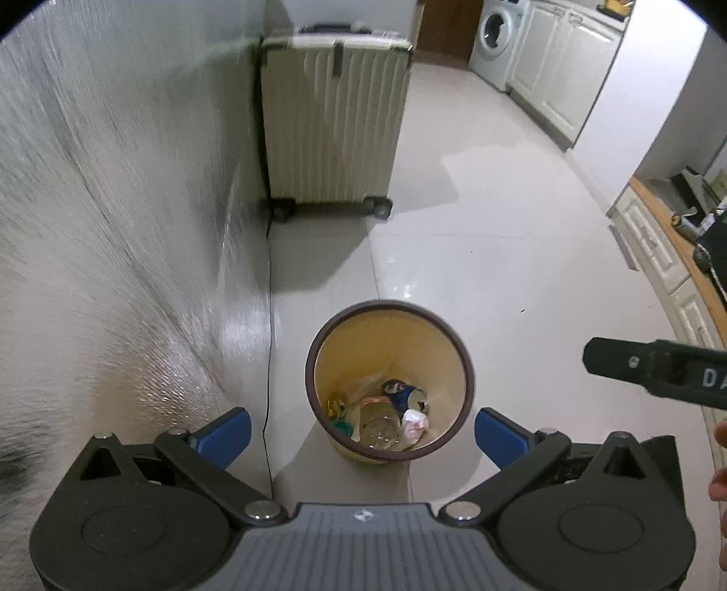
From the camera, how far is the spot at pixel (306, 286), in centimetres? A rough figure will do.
In camera coordinates, the spot at pixel (306, 286) has a depth of 85 centimetres.

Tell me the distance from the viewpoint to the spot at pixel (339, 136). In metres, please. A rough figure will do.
Measured from the camera, the spot at pixel (339, 136) is 0.75 metres away.

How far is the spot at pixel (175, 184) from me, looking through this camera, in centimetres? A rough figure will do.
The spot at pixel (175, 184) sits 24 centimetres from the camera.

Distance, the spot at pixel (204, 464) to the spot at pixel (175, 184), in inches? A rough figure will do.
From the spot at pixel (204, 464) to the spot at pixel (175, 184) it is 10 inches.

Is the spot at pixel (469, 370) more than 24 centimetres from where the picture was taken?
yep

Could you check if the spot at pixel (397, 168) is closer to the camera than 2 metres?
yep

